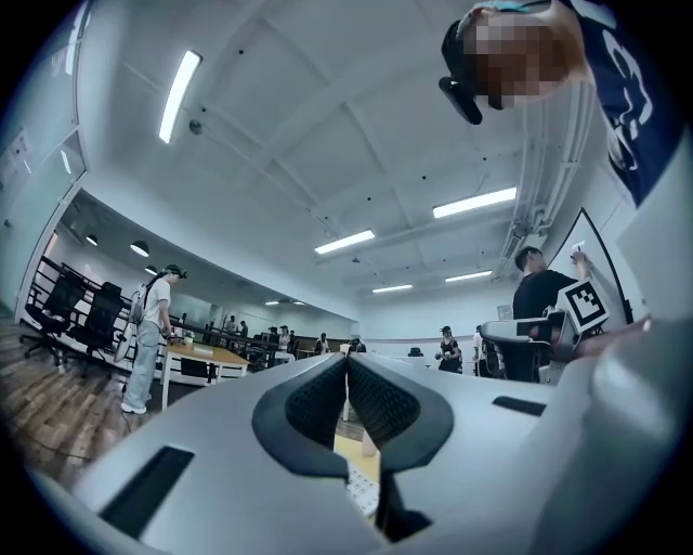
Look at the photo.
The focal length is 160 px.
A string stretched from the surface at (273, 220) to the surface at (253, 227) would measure 0.54 m.
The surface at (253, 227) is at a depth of 3.50 m.
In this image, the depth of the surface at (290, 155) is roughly 2.40 m.
